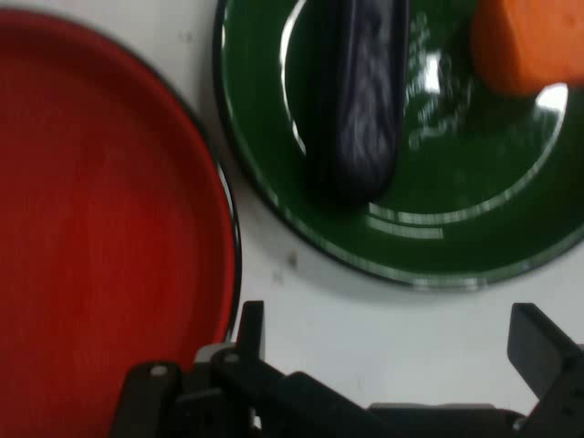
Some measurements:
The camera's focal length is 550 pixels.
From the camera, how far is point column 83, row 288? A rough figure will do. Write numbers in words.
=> Twenty-eight centimetres.
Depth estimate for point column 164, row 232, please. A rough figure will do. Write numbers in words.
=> Twenty-eight centimetres.
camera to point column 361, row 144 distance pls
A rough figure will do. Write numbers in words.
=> Twenty-five centimetres.
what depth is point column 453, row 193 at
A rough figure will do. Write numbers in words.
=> Twenty-eight centimetres.
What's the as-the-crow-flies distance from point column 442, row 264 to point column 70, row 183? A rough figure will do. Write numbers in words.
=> Nineteen centimetres.
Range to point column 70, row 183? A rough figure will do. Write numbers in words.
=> Twenty-eight centimetres.
